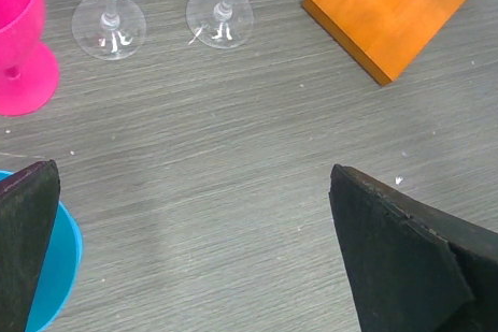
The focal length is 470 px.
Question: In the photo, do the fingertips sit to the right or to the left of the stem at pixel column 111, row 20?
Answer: Right

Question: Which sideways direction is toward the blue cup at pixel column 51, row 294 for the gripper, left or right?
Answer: Left

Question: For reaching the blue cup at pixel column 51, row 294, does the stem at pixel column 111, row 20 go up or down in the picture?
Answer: Down

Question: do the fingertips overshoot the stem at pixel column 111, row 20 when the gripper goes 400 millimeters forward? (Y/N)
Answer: Y

